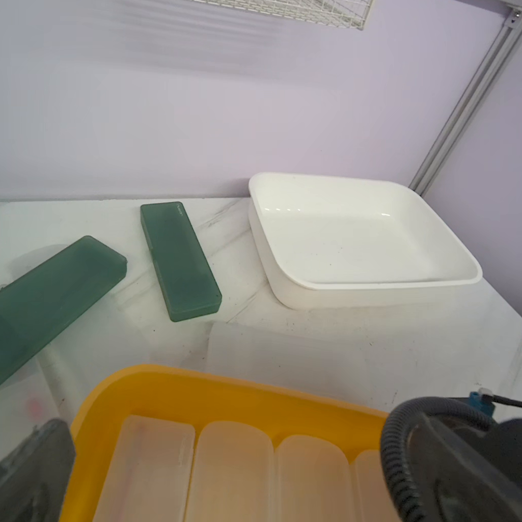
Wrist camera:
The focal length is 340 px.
- Toward the empty white storage box at (363, 293): must the yellow storage box at (190, 382) shift left or right in the frame?
- Right
- Would you say my fingertips are to the right of the faint frosted case at (257, 346)? True or false?
- False
- How does the yellow storage box at (190, 382) compare with the empty white storage box at (363, 293) in distance from the camera? Answer closer or farther.
- Closer
- To reach the empty white storage box at (363, 293), which vertical direction in the picture must the yellow storage box at (190, 382) travel?
- Up
- If the gripper were moved 0.5 metres forward, would its fingertips stop short of the faint frosted case at (257, 346)? True or false?
- False
